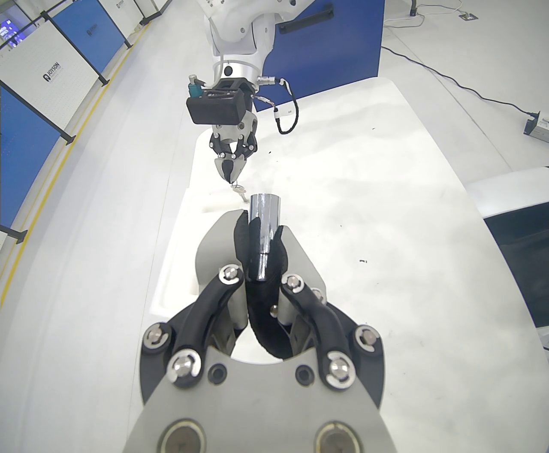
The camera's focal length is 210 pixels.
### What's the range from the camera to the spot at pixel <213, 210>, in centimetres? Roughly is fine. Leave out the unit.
47

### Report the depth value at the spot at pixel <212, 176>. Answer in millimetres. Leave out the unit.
567

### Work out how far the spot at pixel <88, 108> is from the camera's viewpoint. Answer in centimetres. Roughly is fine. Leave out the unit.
295

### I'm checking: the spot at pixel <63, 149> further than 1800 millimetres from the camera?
yep

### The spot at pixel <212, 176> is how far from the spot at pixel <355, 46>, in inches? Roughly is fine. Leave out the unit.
21

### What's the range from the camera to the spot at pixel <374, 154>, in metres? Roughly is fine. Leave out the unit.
0.44

